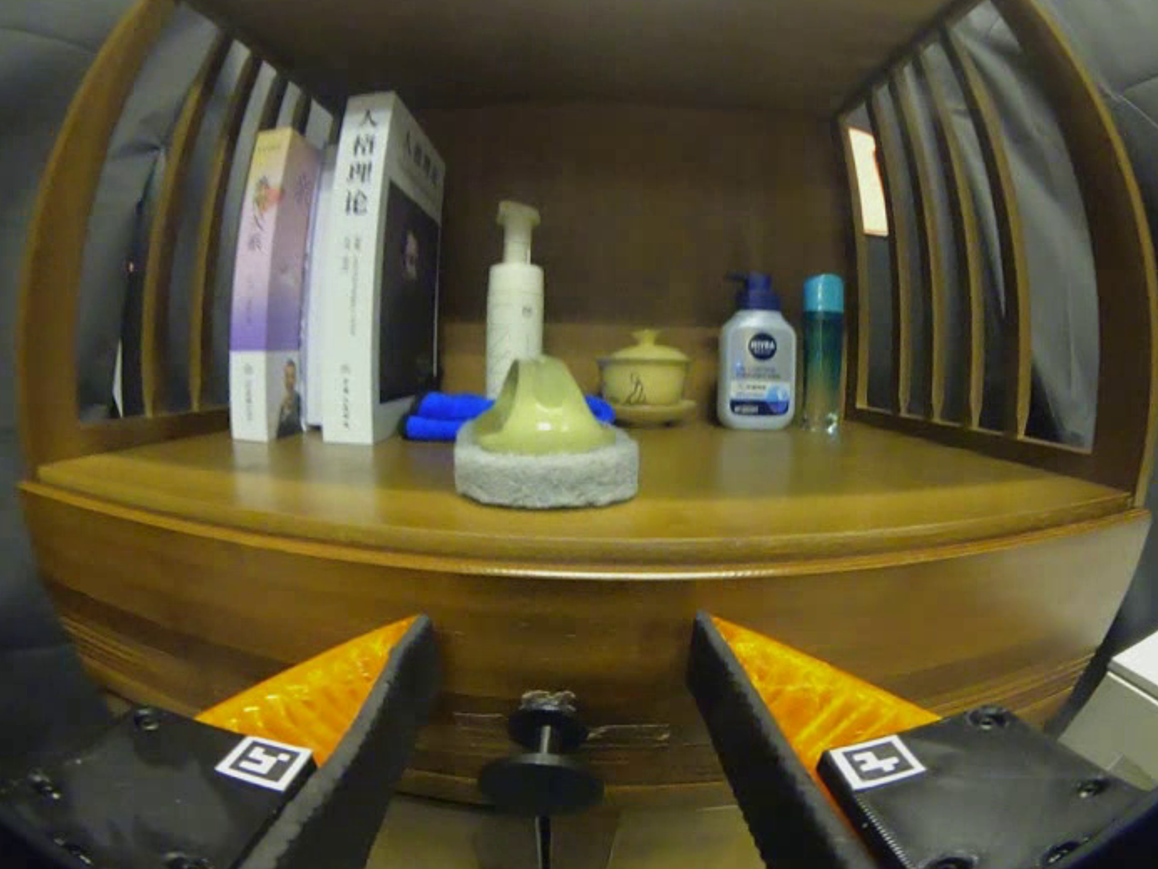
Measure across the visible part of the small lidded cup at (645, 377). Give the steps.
Real size ≈ 6.7 cm
Opposite edges: (601, 381), (688, 374)
Size in the image = √((688 − 601)² + (381 − 374)²) = 87 px
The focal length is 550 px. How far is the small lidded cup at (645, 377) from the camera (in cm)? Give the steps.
Depth = focal length × real size ÷ size in the image = 550 × 6.7 ÷ 87 = 42.4 cm
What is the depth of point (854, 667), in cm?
15.3
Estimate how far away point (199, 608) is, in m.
0.158
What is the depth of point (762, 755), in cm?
8.0
